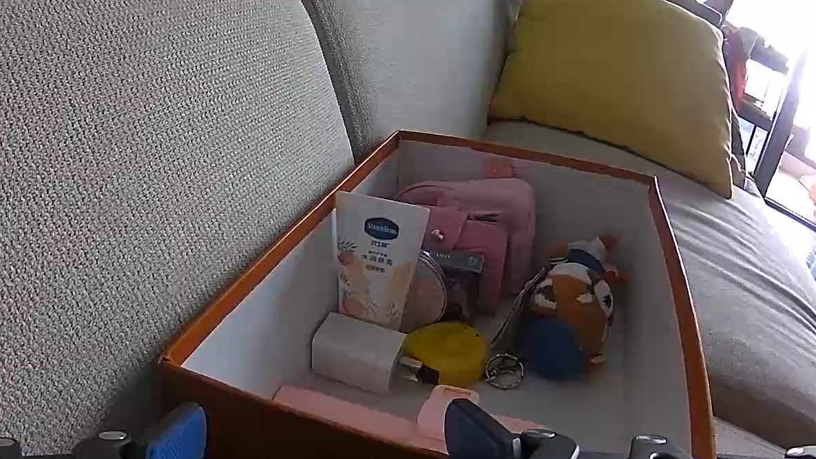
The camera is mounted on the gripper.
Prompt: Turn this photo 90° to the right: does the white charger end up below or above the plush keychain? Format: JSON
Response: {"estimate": "above"}

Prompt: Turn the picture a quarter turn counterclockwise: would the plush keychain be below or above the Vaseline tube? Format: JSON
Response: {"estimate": "above"}

